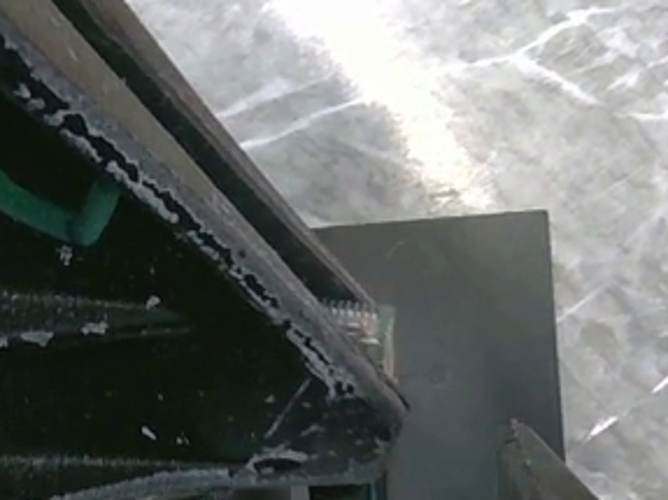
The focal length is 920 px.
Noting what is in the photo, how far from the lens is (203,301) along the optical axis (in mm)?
95

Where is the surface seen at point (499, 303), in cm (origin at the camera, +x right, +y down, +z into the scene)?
(4.8, 1.5, 26.0)

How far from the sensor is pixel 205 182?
0.093 m

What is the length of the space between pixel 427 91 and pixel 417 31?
0.063 feet

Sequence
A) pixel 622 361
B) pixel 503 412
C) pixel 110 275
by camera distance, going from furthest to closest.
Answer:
pixel 622 361 > pixel 503 412 > pixel 110 275

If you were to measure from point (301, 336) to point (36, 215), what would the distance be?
0.098 ft

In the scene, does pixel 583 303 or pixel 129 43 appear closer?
pixel 129 43

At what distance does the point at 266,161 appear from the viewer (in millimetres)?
296

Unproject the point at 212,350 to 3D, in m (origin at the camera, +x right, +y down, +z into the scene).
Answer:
(-0.013, 0.011, 0.099)

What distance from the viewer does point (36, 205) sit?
85 millimetres

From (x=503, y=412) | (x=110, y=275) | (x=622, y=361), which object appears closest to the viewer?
(x=110, y=275)

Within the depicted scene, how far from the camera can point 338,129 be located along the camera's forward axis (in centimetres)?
29.4

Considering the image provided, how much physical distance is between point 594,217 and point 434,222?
0.185 feet

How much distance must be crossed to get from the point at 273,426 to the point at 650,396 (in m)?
0.204

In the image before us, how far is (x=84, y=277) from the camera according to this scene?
0.298ft

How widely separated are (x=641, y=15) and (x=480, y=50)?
5.1 centimetres

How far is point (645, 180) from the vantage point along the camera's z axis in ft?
0.926

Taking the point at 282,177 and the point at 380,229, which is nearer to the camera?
the point at 380,229

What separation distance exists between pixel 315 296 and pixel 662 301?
19.9 cm

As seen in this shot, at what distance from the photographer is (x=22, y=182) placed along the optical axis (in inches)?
3.29

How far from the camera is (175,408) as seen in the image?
102mm

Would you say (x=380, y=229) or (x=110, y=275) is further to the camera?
(x=380, y=229)

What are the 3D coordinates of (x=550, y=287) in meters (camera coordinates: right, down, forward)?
(0.062, 0.011, 0.259)
